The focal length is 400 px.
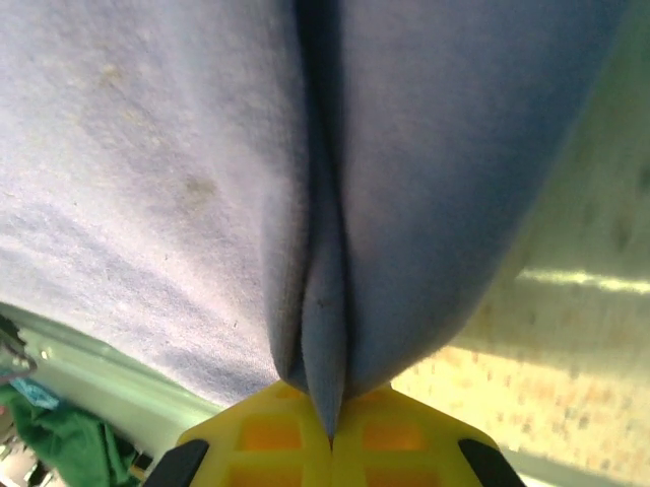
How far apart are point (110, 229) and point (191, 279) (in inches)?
1.04

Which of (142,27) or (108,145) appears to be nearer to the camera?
(142,27)

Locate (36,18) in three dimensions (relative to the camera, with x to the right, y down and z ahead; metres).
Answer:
(-0.053, -0.042, 0.072)

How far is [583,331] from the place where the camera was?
7.3 centimetres

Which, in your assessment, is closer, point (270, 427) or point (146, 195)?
point (270, 427)

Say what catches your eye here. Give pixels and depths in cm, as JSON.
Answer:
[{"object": "bunched purple fabric", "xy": [335, 204], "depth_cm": 6.8}]

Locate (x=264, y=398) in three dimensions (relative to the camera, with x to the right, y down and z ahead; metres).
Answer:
(-0.012, 0.029, 0.077)

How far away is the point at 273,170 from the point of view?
6.6 centimetres

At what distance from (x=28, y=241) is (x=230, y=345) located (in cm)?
7.7

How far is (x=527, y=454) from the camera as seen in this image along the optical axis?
115 mm

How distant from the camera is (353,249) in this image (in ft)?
0.23

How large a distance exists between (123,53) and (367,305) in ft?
0.21

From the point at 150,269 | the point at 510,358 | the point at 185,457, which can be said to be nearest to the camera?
the point at 185,457

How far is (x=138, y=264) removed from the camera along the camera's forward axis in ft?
0.38

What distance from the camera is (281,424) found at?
70mm

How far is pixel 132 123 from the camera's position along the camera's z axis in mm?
81

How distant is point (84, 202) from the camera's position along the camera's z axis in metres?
0.11

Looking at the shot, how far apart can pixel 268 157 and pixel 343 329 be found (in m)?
0.03
